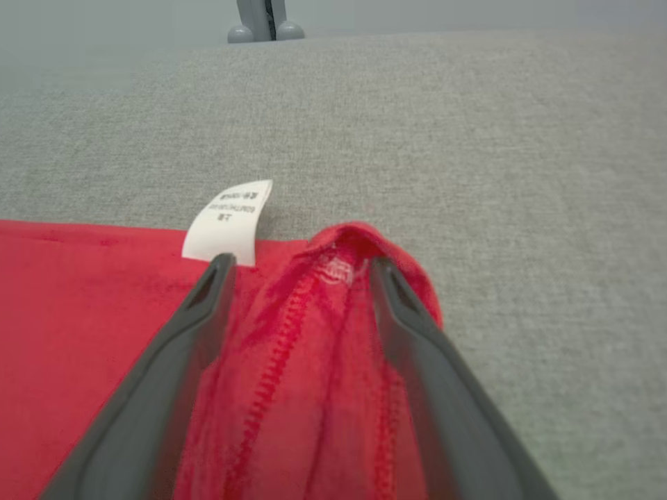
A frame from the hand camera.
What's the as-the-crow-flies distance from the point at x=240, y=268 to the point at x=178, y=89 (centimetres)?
13.7
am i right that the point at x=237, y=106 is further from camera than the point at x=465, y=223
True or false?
True
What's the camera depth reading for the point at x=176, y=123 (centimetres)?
16.6
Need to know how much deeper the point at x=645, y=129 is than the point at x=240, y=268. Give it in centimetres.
4.6
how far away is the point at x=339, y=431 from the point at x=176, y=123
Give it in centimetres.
15.9
